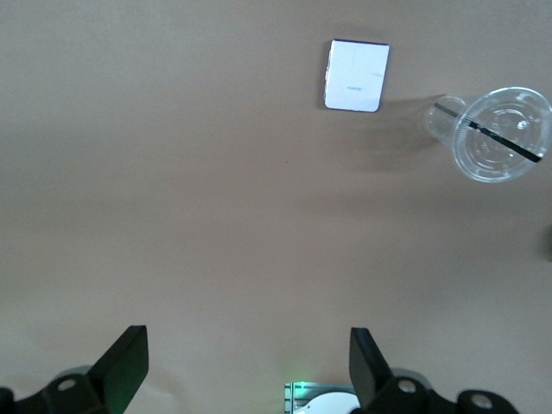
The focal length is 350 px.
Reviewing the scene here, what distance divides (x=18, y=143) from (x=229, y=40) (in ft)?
1.194

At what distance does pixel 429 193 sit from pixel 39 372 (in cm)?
84.8

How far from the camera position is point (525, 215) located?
53.7 centimetres

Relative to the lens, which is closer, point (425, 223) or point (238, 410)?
point (425, 223)

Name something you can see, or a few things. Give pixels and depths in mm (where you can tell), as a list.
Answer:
- phone [357, 77]: 464 mm
- clear cup [502, 132]

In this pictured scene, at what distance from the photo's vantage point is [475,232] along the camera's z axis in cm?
55.2

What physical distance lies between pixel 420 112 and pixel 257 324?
45.4 centimetres

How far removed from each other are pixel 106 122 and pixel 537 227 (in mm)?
685

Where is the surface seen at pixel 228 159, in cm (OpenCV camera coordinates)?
(-7.2, -7.2, 52.5)

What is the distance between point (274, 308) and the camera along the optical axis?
0.627 metres

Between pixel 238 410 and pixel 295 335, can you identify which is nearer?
pixel 295 335

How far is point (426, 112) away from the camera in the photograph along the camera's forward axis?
48.6 centimetres

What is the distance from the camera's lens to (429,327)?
62.8 cm

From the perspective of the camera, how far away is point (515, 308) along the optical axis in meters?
0.603

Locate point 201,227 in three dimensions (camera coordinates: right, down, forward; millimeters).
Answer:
(-123, 34, 571)

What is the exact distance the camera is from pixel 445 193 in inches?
20.86

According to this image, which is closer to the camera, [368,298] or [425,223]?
[425,223]

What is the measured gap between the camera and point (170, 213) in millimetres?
564
